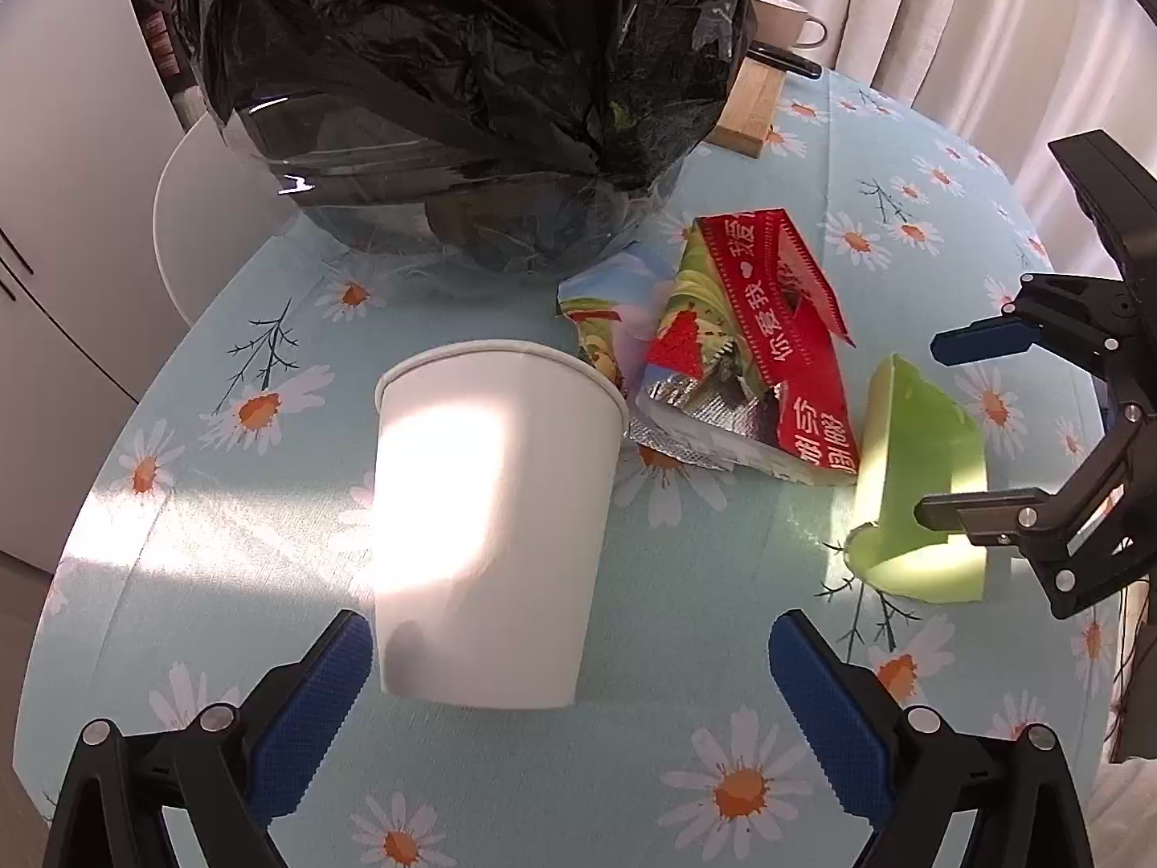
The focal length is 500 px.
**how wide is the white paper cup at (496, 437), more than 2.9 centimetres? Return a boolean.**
True

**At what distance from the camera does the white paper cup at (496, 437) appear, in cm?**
12.0 centimetres.

